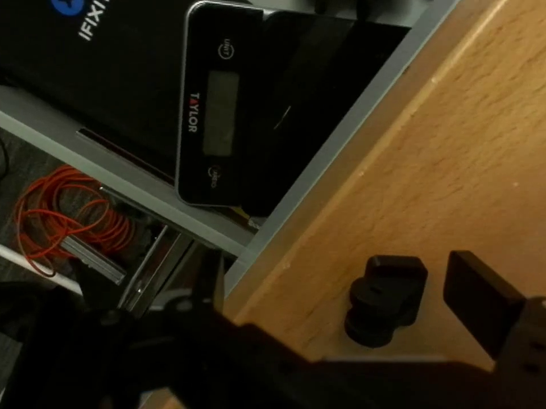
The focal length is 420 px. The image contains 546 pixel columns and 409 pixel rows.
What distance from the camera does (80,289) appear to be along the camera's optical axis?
1.31 metres

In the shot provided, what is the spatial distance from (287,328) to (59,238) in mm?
1158

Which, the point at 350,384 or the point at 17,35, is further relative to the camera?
the point at 17,35

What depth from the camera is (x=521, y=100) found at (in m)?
0.19

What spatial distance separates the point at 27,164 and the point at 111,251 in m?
0.35

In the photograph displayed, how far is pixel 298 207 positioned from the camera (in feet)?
0.83

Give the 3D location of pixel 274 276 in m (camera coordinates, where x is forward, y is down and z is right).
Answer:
(0.231, 0.040, 0.001)

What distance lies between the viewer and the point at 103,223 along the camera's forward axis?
1244 mm

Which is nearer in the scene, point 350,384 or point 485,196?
point 350,384

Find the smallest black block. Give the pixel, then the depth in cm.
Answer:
(386,297), 20.2 cm

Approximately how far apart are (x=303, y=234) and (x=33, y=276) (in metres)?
1.39

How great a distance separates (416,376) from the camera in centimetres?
9.2

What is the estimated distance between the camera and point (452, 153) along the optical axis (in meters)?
0.20

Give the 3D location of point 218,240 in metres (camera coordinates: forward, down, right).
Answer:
(0.328, 0.029, -0.044)

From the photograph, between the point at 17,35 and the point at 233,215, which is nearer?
the point at 17,35

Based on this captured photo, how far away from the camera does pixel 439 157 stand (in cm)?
20.3

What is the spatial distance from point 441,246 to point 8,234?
140.3 cm

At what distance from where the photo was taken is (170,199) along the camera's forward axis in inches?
12.73
